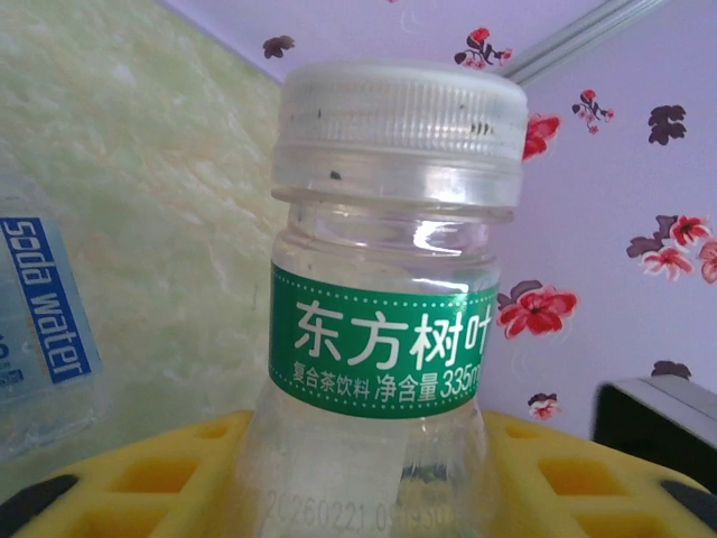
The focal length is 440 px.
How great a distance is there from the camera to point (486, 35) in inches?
25.04

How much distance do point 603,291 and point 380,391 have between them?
0.64m

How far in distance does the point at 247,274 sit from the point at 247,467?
32.0cm

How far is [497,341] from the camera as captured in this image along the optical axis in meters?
0.68

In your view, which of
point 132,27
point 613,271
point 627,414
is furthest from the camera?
point 613,271

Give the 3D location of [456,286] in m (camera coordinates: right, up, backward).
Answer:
(0.016, -0.003, -0.070)

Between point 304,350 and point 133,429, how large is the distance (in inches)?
9.04

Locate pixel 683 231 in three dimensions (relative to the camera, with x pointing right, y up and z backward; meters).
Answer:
(0.429, 0.049, -0.574)

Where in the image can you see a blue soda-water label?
(45,303)

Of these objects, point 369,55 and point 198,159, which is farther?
point 369,55

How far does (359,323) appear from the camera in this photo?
0.07 metres

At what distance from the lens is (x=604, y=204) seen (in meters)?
0.63

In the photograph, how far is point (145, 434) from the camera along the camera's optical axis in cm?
25.5

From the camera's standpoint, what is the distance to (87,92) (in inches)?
12.50

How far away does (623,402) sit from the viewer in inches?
4.63

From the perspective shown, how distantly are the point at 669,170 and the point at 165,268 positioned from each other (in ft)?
2.10

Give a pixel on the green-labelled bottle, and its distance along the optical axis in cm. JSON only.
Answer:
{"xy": [388, 337], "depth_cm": 6.8}

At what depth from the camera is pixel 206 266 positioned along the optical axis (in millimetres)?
345

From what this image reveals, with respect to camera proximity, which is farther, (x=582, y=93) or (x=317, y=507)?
(x=582, y=93)
